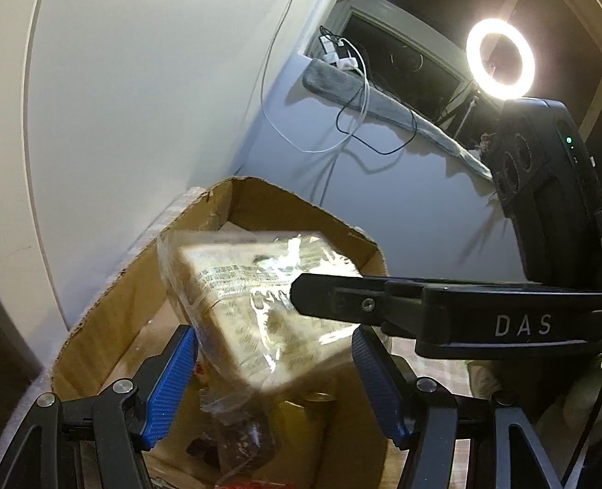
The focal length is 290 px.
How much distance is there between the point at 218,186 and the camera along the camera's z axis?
0.245 metres

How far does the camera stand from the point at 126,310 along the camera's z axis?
0.145m

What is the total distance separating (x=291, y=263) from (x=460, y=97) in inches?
59.68

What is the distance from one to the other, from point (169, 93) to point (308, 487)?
30.0 centimetres

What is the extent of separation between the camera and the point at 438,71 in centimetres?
110.9

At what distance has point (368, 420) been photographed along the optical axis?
0.490 ft

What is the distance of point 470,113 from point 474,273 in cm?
50.9

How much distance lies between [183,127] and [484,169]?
72.9 cm

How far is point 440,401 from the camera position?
0.205ft

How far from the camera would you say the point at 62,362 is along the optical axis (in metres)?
0.086

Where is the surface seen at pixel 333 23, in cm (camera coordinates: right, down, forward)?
(17.8, -101.6, 101.9)

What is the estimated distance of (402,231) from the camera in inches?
30.57

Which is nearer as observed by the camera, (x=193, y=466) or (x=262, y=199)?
(x=193, y=466)

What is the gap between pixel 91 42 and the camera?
76 millimetres

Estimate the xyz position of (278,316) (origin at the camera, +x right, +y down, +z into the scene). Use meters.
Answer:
(-0.010, 0.033, 0.127)

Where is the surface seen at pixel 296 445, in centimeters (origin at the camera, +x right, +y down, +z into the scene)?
(0.0, 13.6, 16.0)

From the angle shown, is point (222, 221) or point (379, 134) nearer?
point (222, 221)

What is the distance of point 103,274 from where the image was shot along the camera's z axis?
19.4cm

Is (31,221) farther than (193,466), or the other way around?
(193,466)

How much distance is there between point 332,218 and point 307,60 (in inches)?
18.64

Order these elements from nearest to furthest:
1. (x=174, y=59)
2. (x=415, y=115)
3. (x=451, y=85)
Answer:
(x=174, y=59) < (x=415, y=115) < (x=451, y=85)

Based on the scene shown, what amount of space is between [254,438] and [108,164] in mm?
180

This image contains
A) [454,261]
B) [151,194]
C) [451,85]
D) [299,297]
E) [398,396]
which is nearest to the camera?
[398,396]
